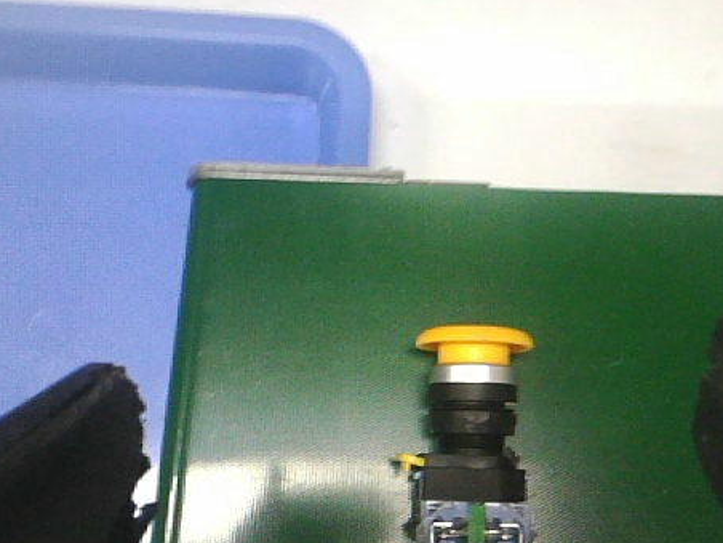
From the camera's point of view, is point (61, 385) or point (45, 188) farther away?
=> point (45, 188)
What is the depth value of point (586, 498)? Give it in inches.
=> 10.1
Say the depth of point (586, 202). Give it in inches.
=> 11.2
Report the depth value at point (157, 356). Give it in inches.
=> 13.2
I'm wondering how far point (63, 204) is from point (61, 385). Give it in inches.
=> 10.9
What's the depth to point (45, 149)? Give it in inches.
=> 13.9
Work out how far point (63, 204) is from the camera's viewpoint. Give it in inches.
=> 13.7
